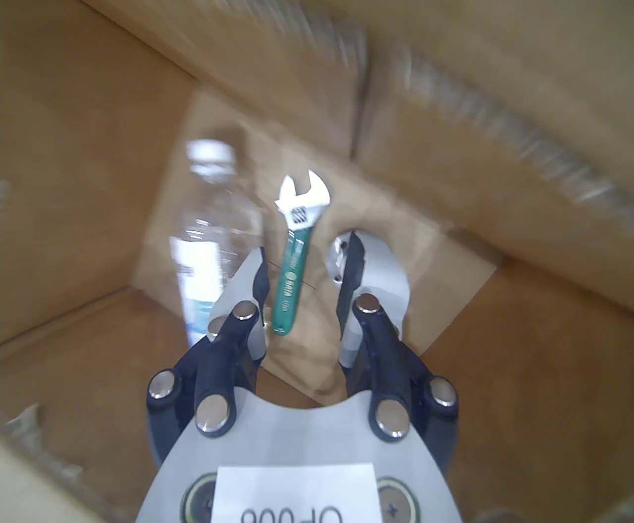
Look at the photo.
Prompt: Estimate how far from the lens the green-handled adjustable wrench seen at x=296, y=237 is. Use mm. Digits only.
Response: 196

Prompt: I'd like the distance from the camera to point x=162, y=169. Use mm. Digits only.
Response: 214

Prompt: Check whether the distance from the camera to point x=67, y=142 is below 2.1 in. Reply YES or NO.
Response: NO

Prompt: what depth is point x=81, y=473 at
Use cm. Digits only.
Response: 12.3

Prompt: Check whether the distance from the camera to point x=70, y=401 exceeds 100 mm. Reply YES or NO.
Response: YES

